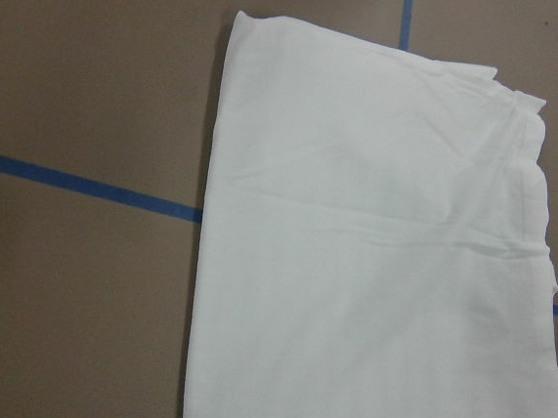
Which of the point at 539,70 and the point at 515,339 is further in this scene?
the point at 539,70

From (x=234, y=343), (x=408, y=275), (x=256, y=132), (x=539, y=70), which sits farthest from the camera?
(x=539, y=70)

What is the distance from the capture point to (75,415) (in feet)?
0.833

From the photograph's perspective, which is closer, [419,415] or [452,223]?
[419,415]

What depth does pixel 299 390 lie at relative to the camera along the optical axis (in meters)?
0.304

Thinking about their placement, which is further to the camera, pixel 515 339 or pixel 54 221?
pixel 515 339

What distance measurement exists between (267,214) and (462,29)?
0.895 feet

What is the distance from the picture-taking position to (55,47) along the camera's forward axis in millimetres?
281

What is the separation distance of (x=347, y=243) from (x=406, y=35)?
19.6cm

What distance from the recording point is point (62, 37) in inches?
11.18

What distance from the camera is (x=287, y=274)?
1.028 feet

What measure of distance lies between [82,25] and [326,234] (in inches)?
8.44

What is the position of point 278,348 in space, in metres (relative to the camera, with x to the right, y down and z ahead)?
(-0.001, 0.093, 0.303)

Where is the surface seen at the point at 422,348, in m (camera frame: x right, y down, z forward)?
(0.109, 0.106, 0.347)

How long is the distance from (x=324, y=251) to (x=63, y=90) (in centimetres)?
20.2

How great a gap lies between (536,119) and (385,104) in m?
0.178

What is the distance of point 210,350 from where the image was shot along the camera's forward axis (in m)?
0.286

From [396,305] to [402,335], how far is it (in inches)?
0.90

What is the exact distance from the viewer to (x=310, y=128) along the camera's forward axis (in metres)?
0.340

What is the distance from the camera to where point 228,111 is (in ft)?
1.040

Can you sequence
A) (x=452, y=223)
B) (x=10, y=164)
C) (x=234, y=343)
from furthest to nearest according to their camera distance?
(x=452, y=223) → (x=234, y=343) → (x=10, y=164)

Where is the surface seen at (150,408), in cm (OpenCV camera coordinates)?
(-7.6, 11.8, 26.9)

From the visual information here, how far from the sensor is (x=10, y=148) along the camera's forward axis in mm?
263
